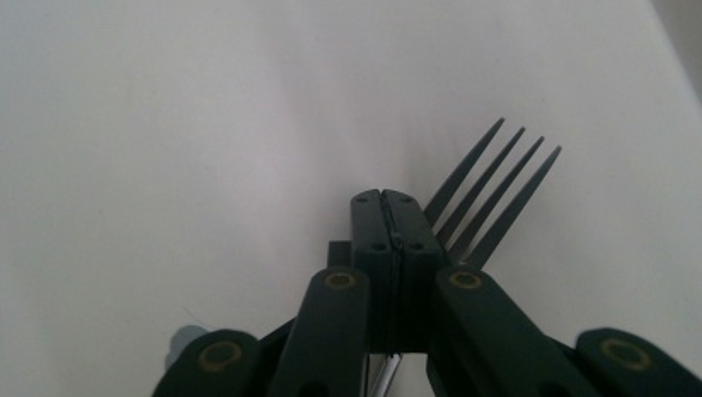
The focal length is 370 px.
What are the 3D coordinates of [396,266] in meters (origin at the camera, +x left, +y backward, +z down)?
(-0.009, -0.076, 0.014)

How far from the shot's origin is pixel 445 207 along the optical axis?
10.0 cm

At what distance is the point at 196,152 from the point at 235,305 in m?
0.05

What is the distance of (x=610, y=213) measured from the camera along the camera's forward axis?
11.5cm

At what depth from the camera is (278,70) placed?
115 millimetres

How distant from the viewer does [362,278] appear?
71 mm

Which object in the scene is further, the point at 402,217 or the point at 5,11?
the point at 5,11

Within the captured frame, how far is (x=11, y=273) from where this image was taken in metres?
0.11

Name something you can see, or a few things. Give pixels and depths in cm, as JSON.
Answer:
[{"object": "dark fork", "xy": [498, 195], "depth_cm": 11.4}]

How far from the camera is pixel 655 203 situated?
11.5cm

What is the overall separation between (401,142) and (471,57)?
0.116 feet

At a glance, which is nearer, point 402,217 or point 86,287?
point 402,217

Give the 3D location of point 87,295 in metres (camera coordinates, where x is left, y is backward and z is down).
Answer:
(0.078, -0.108, 0.029)

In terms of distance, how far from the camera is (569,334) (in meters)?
0.11

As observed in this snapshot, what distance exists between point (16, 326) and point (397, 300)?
11.3 centimetres

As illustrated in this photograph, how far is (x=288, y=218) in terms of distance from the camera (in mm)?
112

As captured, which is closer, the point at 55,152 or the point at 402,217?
the point at 402,217

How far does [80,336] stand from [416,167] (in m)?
0.11
